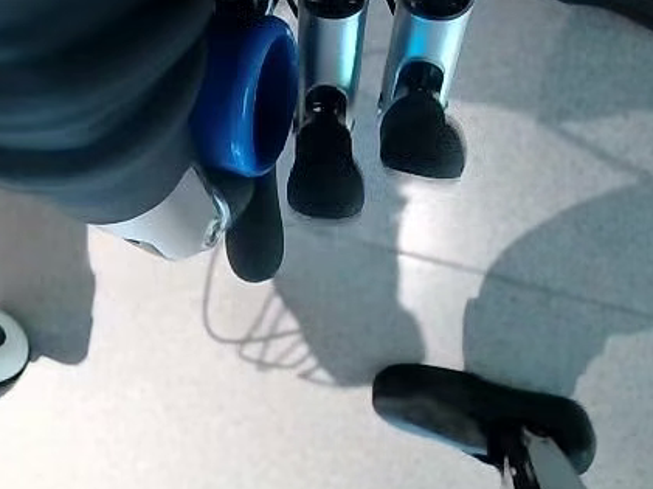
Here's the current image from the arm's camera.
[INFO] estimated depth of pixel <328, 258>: 47.3cm.
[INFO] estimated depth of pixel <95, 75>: 5.7cm.
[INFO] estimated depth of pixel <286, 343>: 49.1cm.
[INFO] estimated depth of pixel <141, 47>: 5.9cm.
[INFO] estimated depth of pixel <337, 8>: 12.6cm.
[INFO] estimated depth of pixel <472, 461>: 50.5cm.
